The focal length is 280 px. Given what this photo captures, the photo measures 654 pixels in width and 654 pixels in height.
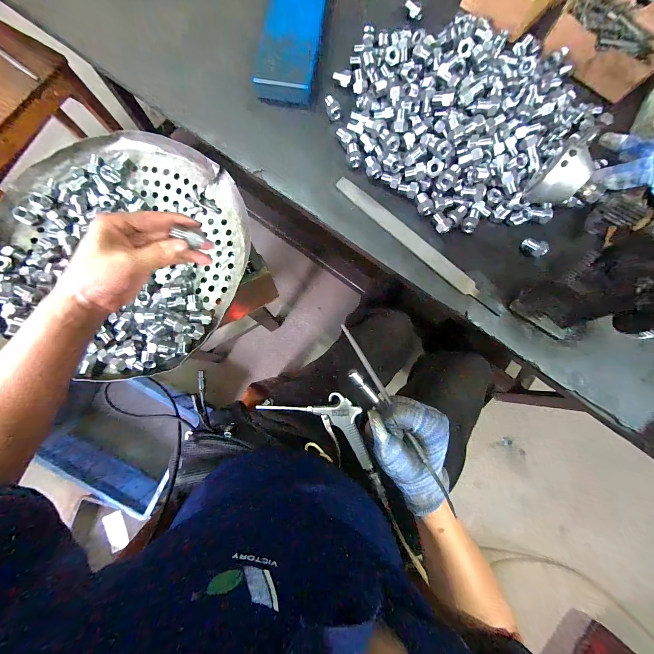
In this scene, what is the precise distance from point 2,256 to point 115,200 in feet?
0.591

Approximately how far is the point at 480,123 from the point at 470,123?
0.043 feet

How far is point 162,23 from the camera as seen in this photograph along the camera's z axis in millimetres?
449

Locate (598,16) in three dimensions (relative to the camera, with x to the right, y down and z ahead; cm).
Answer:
(43.9, -50.2, 44.7)

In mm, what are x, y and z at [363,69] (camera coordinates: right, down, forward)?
(56, -396, 425)

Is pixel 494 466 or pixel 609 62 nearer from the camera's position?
pixel 609 62

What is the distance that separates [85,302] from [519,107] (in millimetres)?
578

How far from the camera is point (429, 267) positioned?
1.326 feet

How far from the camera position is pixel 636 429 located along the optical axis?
37.4cm

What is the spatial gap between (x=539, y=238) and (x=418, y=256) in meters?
0.169

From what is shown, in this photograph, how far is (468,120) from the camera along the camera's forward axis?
373mm

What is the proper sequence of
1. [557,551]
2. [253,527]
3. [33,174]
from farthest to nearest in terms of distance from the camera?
[557,551]
[33,174]
[253,527]

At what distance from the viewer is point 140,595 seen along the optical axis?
25.6 cm

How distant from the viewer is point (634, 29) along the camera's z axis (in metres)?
0.430

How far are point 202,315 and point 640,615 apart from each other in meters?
1.521

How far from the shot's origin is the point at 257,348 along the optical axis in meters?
0.979

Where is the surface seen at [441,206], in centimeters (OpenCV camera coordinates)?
(16.5, -17.4, 39.8)

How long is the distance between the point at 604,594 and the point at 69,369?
4.894ft

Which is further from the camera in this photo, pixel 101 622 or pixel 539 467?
pixel 539 467

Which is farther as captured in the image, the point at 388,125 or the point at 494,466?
the point at 494,466

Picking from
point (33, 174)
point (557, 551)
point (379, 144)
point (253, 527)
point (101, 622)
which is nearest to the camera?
point (101, 622)

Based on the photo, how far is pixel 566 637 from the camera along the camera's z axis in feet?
2.691

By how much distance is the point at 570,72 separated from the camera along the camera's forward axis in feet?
1.474
